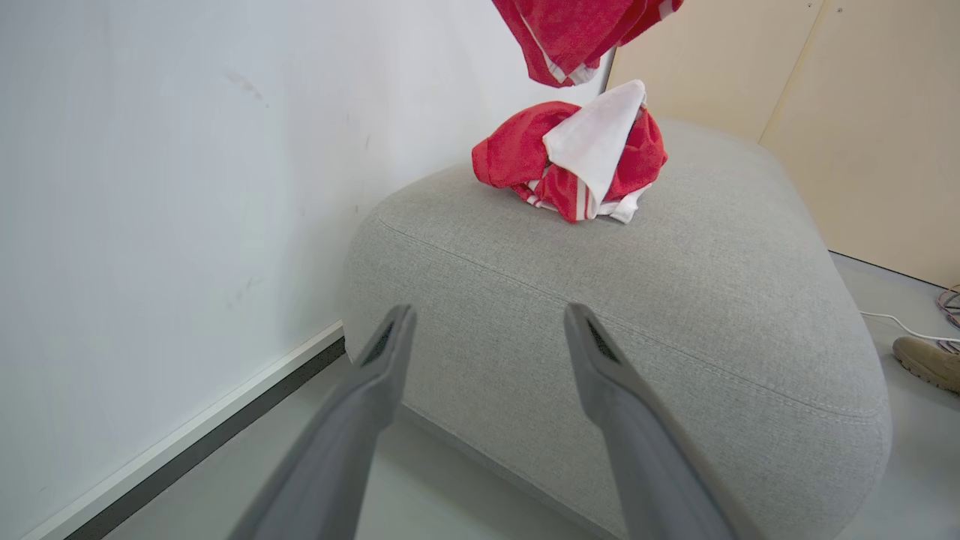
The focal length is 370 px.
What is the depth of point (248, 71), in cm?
35.8
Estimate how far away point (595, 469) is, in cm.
33.8
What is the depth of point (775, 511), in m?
0.27
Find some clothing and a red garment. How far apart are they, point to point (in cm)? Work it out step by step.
Clothing: at (574, 156), depth ≈ 36.5 cm
Red garment: at (511, 163), depth ≈ 38.6 cm
Offset in the image plane ≈ 6.1 cm
Depth offset = 38.6 − 36.5 = 2.1 cm
Straight-line distance = √(offset in the image plane² + depth offset²) = √(6.1² + 2.1²) = 6.5 cm
